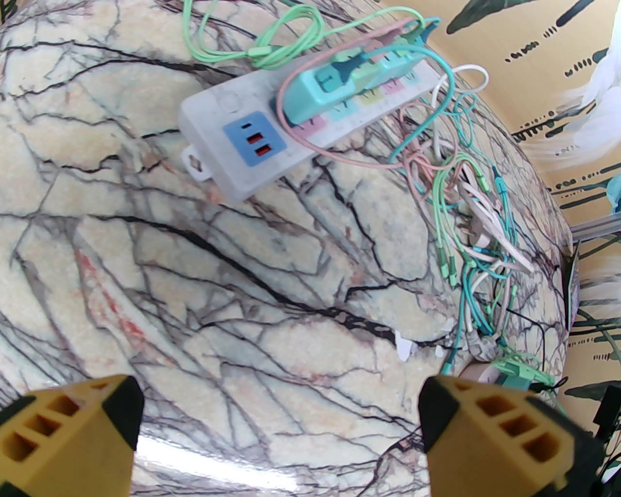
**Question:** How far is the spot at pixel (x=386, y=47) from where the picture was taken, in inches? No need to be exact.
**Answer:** I'd say 7 in.

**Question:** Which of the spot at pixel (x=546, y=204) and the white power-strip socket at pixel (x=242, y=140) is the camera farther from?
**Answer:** The farther one is the spot at pixel (x=546, y=204).

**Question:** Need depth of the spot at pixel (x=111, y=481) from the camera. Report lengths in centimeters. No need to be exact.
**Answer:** Estimated at 6 cm.

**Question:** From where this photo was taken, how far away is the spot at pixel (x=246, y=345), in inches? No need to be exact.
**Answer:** It's about 8 in away.

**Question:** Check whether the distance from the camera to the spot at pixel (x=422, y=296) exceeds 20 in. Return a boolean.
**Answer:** False

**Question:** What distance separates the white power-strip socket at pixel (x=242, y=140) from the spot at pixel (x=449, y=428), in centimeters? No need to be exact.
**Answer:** Straight line: 19 cm.

